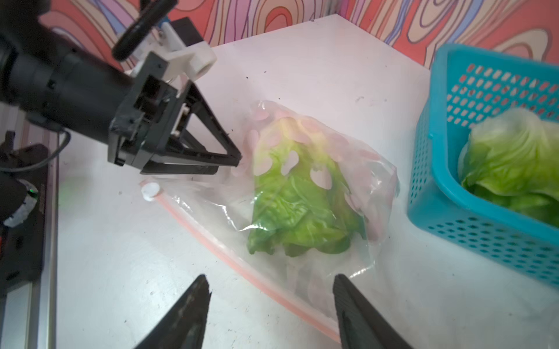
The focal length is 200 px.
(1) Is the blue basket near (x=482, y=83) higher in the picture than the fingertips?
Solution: Yes.
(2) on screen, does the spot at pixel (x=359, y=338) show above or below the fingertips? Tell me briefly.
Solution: The spot at pixel (x=359, y=338) appears below the fingertips in the picture.
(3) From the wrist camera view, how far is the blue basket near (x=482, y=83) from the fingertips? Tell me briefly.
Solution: The separation between the fingertips and the blue basket near (x=482, y=83) measures 40.8 centimeters.
